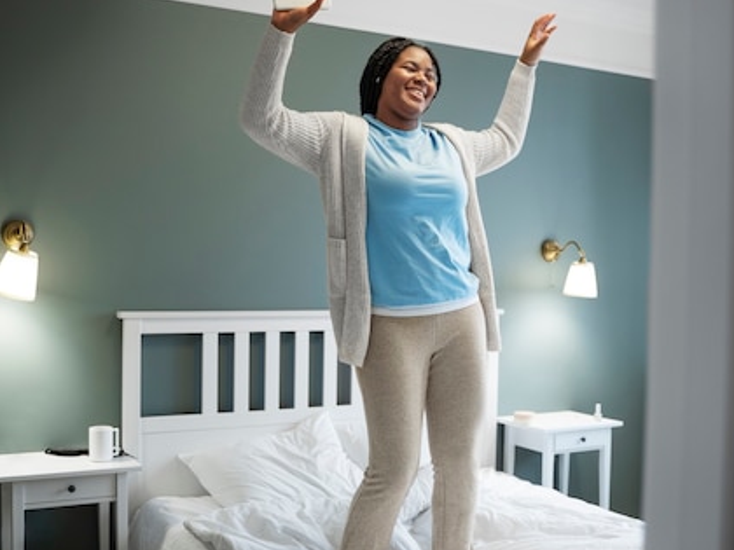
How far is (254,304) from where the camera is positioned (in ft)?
10.4

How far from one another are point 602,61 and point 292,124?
2.54 metres

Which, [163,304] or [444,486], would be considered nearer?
[444,486]

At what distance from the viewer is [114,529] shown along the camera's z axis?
9.33 feet

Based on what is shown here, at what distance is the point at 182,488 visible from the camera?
295 centimetres

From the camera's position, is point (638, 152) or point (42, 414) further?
point (638, 152)

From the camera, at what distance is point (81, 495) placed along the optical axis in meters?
2.55

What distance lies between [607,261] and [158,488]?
2.31 m

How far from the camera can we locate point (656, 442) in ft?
1.69

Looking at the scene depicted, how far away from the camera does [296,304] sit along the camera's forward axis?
10.6ft

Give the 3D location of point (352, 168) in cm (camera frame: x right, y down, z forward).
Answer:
(-3, -24, 195)

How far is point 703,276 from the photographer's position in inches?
19.0

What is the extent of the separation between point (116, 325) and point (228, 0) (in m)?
1.23

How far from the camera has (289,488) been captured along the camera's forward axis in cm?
266

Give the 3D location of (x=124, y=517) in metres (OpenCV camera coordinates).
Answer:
(-0.74, 0.75, 2.61)

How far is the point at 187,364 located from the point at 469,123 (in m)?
1.56

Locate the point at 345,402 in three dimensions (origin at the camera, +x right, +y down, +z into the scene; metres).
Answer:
(-0.09, 0.50, 3.34)

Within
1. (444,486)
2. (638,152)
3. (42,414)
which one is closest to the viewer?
(444,486)

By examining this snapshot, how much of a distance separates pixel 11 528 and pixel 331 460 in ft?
3.28

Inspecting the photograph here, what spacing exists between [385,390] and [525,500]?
106cm

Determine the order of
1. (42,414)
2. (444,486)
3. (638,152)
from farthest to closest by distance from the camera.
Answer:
(638,152), (42,414), (444,486)

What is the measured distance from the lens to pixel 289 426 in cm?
313

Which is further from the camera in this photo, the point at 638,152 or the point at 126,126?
the point at 638,152
